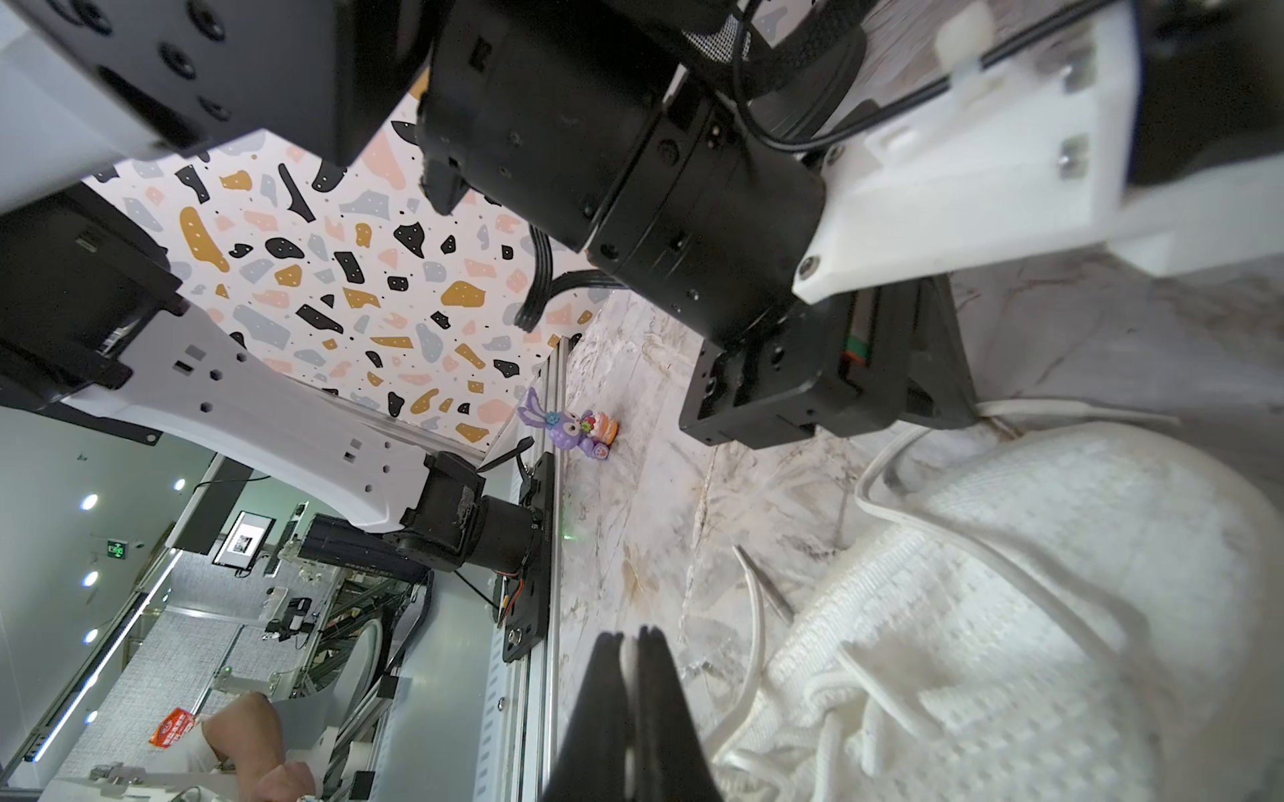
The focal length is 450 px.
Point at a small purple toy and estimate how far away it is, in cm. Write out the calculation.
Location: (586, 432)
Edge pixels: (518, 407), (612, 442)
Apparent size = √((612 - 518)² + (442 - 407)²) = 100 px
Actual size ≈ 9.0 cm
Distance = focal length · actual size / apparent size = 450 · 9.0 / 100 = 40.5 cm
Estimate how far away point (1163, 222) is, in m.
0.074
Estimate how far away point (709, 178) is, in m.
0.107
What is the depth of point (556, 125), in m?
0.101
